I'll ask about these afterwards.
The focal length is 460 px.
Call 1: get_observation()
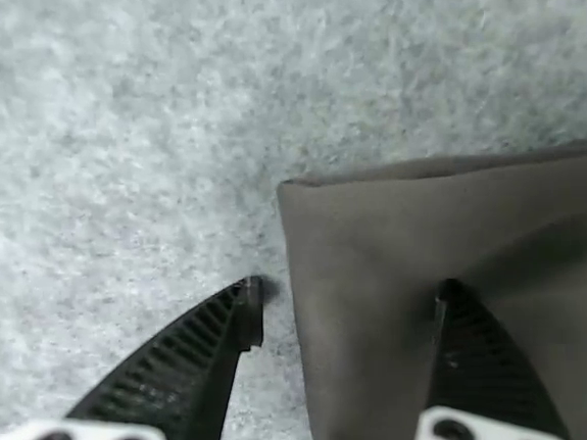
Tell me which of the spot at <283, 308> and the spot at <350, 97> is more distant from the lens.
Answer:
spot at <283, 308>
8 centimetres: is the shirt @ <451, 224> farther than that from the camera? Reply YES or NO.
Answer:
YES
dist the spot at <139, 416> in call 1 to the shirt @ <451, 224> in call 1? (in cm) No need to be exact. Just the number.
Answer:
8
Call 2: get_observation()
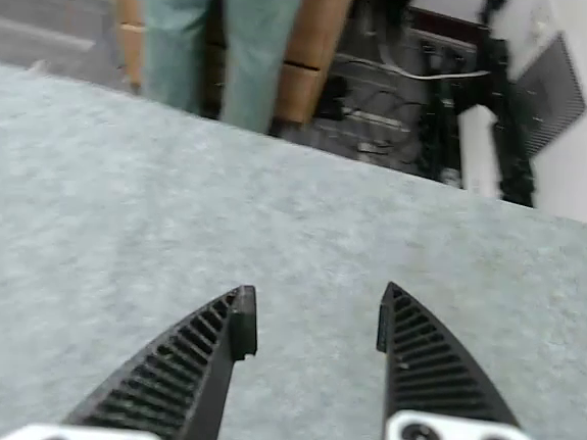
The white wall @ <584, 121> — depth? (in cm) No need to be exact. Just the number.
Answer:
107
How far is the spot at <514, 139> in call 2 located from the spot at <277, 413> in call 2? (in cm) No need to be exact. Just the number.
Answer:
112
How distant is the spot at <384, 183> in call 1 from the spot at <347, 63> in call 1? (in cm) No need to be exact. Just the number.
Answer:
3
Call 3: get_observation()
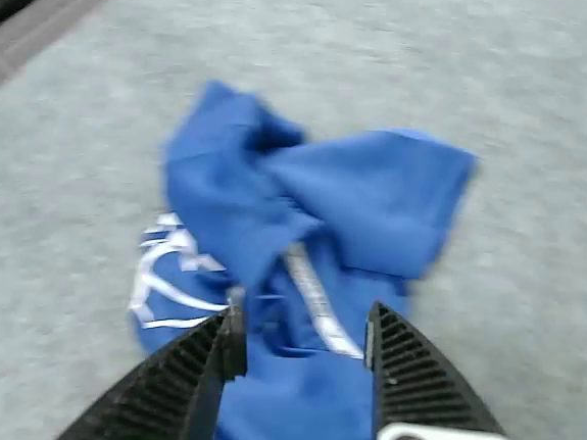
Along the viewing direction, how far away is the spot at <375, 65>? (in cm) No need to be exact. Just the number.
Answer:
30
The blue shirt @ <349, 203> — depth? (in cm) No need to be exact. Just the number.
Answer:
26
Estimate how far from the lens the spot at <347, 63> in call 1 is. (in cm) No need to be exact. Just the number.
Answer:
10
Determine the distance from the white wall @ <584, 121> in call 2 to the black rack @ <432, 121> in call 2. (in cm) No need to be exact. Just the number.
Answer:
42
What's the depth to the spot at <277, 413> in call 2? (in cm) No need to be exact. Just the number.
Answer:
31
